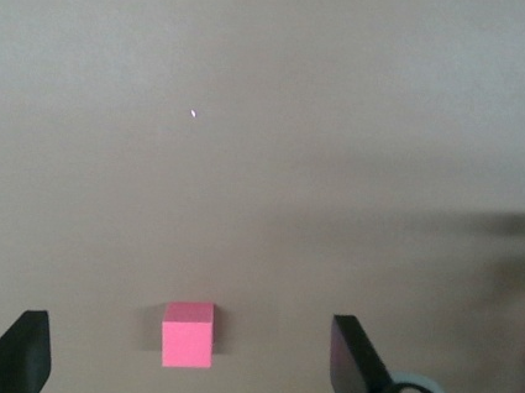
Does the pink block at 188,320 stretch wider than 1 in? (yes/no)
Yes.

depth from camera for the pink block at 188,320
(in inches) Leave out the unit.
23.5

